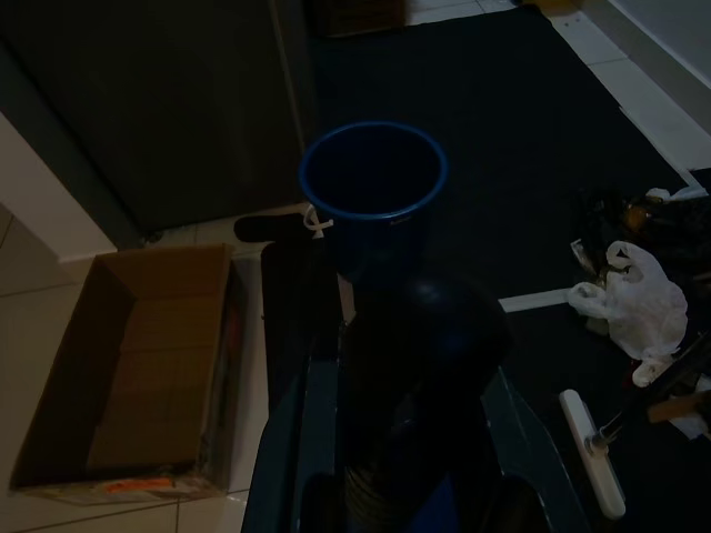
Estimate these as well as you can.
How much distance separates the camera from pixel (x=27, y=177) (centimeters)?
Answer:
~82.0 centimeters.
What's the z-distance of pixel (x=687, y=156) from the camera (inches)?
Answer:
~45.6 inches.
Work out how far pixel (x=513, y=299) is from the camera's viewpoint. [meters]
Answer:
~0.947 meters.
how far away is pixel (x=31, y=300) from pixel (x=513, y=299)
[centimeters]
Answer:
~109.8 centimeters.
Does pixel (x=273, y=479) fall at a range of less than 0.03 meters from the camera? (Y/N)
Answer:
N.
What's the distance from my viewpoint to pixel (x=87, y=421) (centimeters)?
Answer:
~82.1 centimeters.
